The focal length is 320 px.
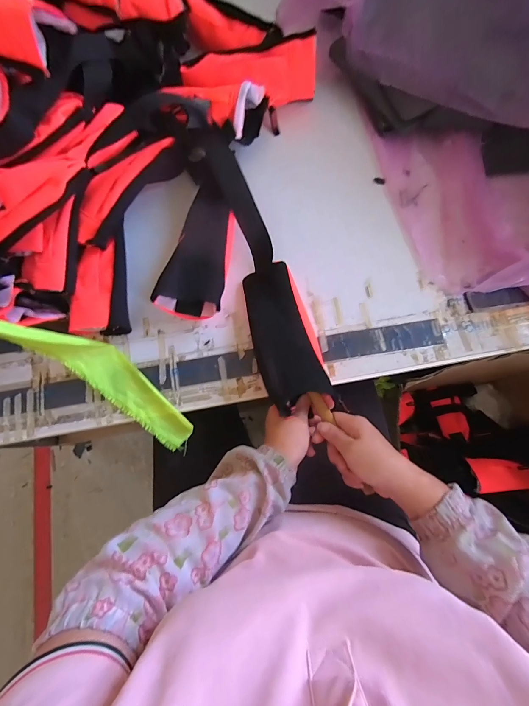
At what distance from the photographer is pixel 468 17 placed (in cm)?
41.1

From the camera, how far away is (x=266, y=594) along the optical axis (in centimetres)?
24.5

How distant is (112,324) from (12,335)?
0.355 feet

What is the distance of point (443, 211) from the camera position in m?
0.51

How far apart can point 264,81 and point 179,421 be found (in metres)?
0.56

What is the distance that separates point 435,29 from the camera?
17.34 inches

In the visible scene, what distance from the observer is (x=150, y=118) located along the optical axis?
1.615 feet

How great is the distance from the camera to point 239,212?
1.556 feet

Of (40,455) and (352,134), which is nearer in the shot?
(352,134)

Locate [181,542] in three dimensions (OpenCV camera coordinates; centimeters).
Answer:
(-8.2, 18.6, 31.4)

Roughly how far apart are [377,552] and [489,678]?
0.555 ft

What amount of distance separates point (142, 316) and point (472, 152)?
1.871ft

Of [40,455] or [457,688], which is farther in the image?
[40,455]

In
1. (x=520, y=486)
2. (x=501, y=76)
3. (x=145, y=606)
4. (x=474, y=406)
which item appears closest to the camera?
(x=145, y=606)

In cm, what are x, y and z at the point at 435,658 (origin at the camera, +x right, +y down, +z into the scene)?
(10.6, 18.9, 19.7)

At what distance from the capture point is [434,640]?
205 millimetres

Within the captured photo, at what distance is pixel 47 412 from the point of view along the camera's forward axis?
458mm

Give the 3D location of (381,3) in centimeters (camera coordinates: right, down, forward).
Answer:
(16.7, -49.9, 45.4)

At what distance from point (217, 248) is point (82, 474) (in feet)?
3.53

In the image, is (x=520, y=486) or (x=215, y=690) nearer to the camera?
(x=215, y=690)

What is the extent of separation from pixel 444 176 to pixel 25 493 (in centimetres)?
152.2

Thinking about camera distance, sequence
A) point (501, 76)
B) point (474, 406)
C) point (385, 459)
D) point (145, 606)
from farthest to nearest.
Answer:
point (474, 406), point (501, 76), point (385, 459), point (145, 606)

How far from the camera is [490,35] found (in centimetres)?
40.7
